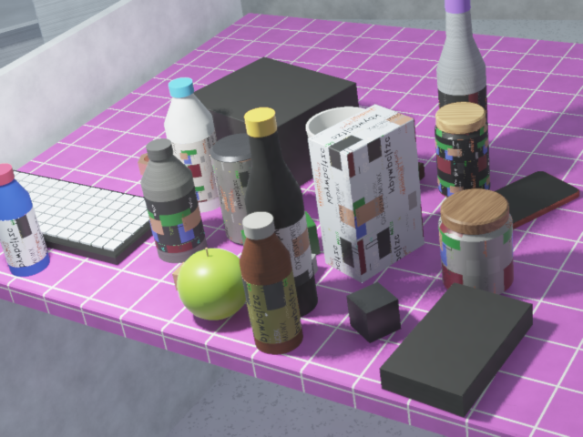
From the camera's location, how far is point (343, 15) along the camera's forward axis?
3714mm

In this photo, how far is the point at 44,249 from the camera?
124.7cm

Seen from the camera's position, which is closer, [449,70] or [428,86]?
[449,70]

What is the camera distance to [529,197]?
1229 millimetres

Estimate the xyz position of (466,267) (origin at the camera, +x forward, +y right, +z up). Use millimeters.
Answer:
(1060, 181, -50)

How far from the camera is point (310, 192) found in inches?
52.14

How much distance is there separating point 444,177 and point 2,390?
0.783 metres

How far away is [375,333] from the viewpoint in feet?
3.434

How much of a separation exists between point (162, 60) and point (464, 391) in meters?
1.016

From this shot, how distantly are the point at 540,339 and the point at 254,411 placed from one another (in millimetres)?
1068

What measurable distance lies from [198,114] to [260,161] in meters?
0.268

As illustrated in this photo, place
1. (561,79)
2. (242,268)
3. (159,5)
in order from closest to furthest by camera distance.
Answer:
(242,268) < (561,79) < (159,5)

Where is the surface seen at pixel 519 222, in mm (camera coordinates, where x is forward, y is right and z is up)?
(1188, 265, -5)

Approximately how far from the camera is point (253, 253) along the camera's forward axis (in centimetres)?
99.8

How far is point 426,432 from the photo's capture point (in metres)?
1.893

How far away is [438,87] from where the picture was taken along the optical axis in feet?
4.155

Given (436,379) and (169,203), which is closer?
(436,379)
